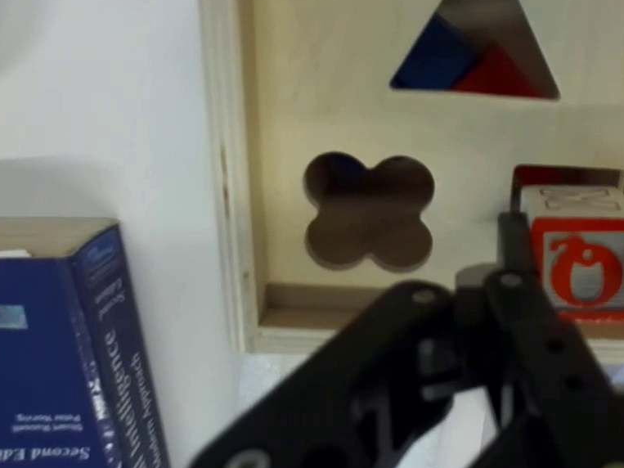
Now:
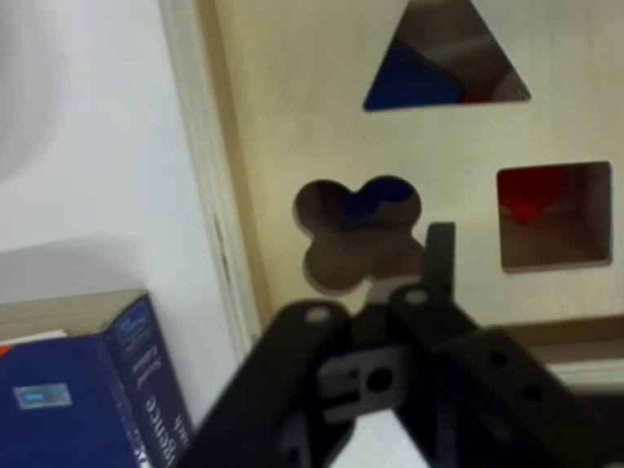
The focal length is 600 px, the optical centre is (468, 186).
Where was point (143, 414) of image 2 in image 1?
[101, 346]
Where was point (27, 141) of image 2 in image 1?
[7, 47]
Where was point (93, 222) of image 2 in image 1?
[69, 142]
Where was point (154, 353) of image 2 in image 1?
[118, 286]
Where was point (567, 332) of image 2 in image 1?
hidden
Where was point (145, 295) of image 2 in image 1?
[115, 225]
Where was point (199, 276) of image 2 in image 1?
[175, 212]
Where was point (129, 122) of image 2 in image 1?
[120, 42]
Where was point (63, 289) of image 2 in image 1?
[29, 208]
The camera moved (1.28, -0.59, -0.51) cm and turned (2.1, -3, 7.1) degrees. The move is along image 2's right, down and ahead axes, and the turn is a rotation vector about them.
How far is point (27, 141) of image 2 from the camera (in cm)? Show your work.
In image 1: (7, 47)
Lens distortion: small
With the camera's turn undone = (7, 47) rotated by (-2.1, 3, -7.1) degrees = (46, 128)
Shift in x = 46 - 27 = 19 px
Pixels from centre = 46 - 468 = -422 px
Depth = (focal length * move right - pixels from centre * move ahead) / shift = (600 * 1.28 - (-422) * (-0.51)) / 19 = (768 - 215.22) / 19 = 552.78 / 19 = 29.1 cm
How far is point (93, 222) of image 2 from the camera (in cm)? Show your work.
In image 1: (69, 142)
Lens distortion: small
With the camera's turn undone = (69, 142) rotated by (-2.1, 3, -7.1) degrees = (112, 211)
Shift in x = 112 - 93 = 19 px
Pixels from centre = 112 - 468 = -356 px
Depth = (focal length * move right - pixels from centre * move ahead) / shift = (600 * 1.28 - (-356) * (-0.51)) / 19 = (768 - 181.56) / 19 = 586.44 / 19 = 30.9 cm
